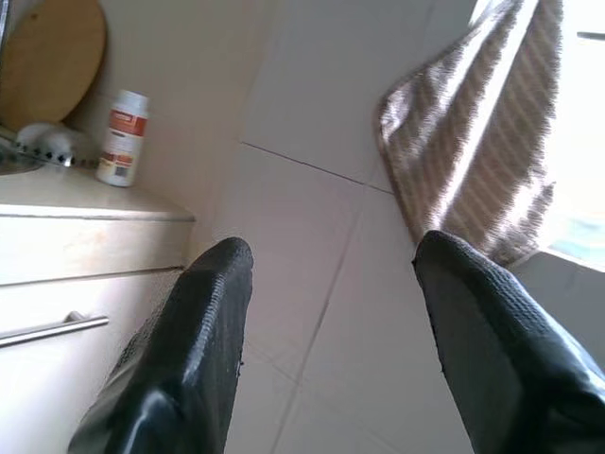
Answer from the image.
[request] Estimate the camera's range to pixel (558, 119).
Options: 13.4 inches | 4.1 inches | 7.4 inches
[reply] 13.4 inches
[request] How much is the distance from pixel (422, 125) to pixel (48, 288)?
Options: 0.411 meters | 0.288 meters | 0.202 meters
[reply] 0.411 meters
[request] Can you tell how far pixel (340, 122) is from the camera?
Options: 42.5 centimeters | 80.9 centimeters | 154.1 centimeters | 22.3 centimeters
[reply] 42.5 centimeters
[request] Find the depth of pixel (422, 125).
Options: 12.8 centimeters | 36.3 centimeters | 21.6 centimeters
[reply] 36.3 centimeters
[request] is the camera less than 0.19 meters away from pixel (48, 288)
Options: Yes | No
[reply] No
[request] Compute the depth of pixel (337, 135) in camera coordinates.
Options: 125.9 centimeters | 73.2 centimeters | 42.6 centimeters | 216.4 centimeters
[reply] 42.6 centimeters
